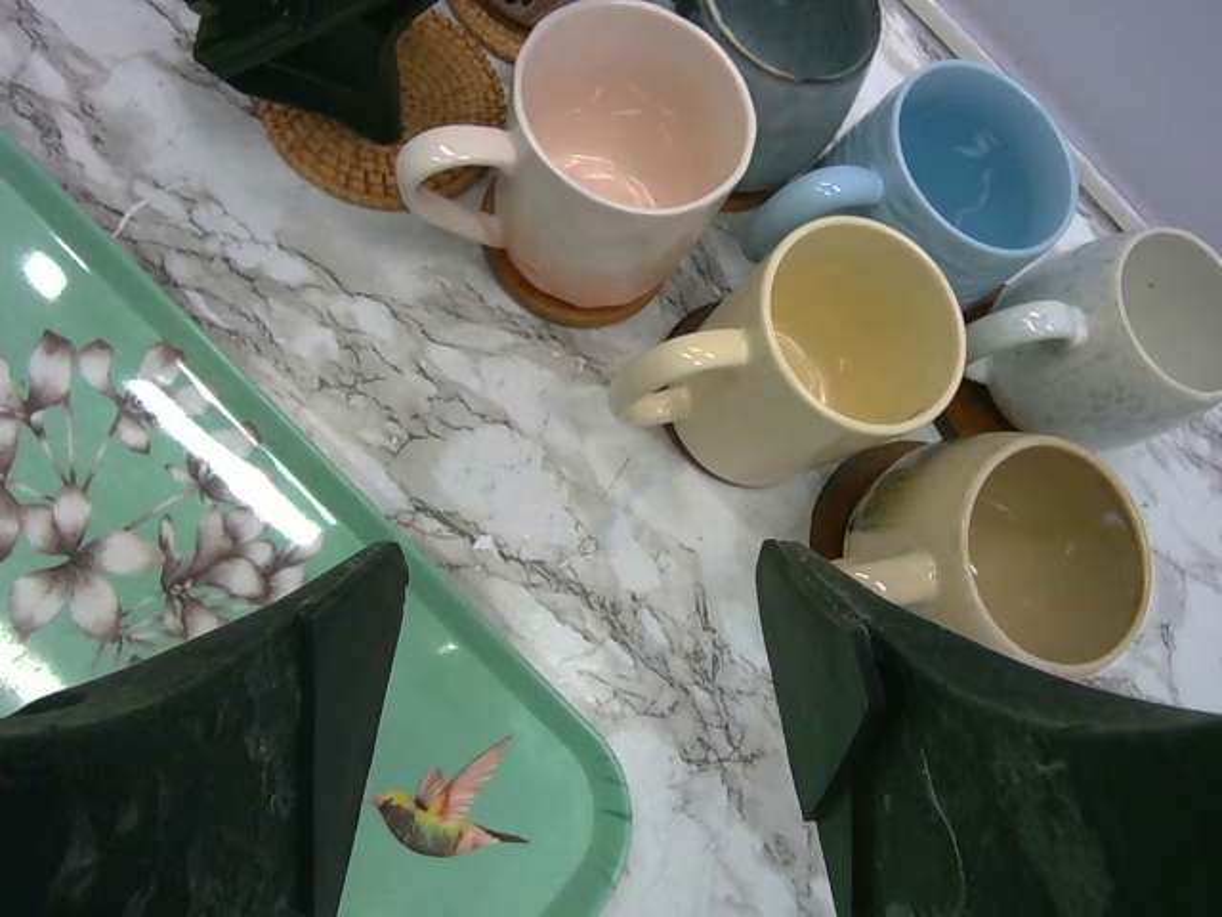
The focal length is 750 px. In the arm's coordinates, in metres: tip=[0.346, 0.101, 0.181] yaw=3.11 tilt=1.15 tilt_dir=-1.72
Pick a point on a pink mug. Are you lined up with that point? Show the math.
Pink mug: at (625, 144)
Spot straight below the gripper: (482, 608)
Offset right in the image ≈ 0.047 m
Offset up in the image ≈ 0.191 m
Image right, in the arm's axes = (cos(yaw), sin(yaw)) = (cos(3.11), sin(3.11)) = (-1.000, 0.032)
Image up, in the arm's axes = (-sin(yaw), cos(yaw)) = (-0.032, -1.000)
Move = offset right · image right + offset up · image up = 0.047 · (-1.000, 0.032) + 0.191 · (-0.032, -1.000) = (-0.053, -0.189) m
Target = tip + move = (0.346, 0.101) + (-0.053, -0.189) = (0.293, -0.088) m
Distance to move = √((-0.053)² + (-0.189)²) = 0.196 m
Lined up (within 0.02 m)? 0.196 ≥ 0.02, so no
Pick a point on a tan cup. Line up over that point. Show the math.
Tan cup: at (1003, 535)
Spot straight below the gripper: (482, 608)
Offset right in the image ≈ 0.219 m
Offset up in the image ≈ 0.030 m
Image right, in the arm's axes = (cos(yaw), sin(yaw)) = (cos(3.11), sin(3.11)) = (-1.000, 0.032)
Image up, in the arm's axes = (-sin(yaw), cos(yaw)) = (-0.032, -1.000)
Move = offset right · image right + offset up · image up = 0.219 · (-1.000, 0.032) + 0.030 · (-0.032, -1.000) = (-0.220, -0.023) m
Target = tip + move = (0.346, 0.101) + (-0.220, -0.023) = (0.126, 0.078) m
Distance to move = √((-0.220)² + (-0.023)²) = 0.221 m
Already lined up (within 0.02 m)? 0.221 ≥ 0.02, so no
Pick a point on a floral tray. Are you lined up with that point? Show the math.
Floral tray: at (167, 505)
Spot straight below the gripper: (482, 608)
Offset right in the image ≈ -0.118 m
Offset up in the image ≈ 0.035 m
Image right, in the arm's axes = (cos(yaw), sin(yaw)) = (cos(3.11), sin(3.11)) = (-1.000, 0.032)
Image up, in the arm's axes = (-sin(yaw), cos(yaw)) = (-0.032, -1.000)
Move = offset right · image right + offset up · image up = -0.118 · (-1.000, 0.032) + 0.035 · (-0.032, -1.000) = (0.117, -0.039) m
Target = tip + move = (0.346, 0.101) + (0.117, -0.039) = (0.463, 0.062) m
Distance to move = √(0.117² + (-0.039)²) = 0.123 m
Lined up (within 0.02 m)? 0.123 ≥ 0.02, so no
